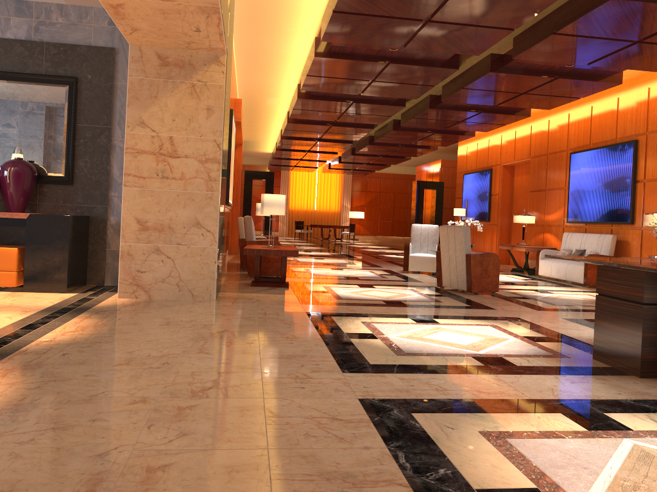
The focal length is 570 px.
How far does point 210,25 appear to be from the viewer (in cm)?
536

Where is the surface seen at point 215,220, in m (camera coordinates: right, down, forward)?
(-1.24, -0.03, 6.25)

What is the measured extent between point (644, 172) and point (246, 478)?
953 cm

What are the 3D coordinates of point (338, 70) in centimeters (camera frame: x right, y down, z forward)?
(15, -237, 882)

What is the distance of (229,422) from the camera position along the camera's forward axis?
2593mm

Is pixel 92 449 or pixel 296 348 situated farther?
pixel 296 348

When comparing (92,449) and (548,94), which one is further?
(548,94)

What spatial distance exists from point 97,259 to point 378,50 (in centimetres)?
469

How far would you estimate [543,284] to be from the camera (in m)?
9.99

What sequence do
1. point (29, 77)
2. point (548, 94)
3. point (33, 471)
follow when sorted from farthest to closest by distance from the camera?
1. point (548, 94)
2. point (29, 77)
3. point (33, 471)

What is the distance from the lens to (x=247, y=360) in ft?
12.2

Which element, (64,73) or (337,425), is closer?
(337,425)

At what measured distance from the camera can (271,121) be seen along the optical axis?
19.0 metres

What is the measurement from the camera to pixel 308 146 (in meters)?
18.0

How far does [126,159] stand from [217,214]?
112 centimetres

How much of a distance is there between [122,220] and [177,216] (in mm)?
572

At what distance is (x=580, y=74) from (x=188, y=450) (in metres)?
8.43

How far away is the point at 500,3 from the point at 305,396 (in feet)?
15.4

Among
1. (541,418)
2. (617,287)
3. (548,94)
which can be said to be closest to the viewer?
(541,418)

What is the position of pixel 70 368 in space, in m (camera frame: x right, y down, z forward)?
(-1.52, 0.86, 3.35)

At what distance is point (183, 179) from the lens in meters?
6.19

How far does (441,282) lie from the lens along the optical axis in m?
8.40

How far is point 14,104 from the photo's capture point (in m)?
6.91
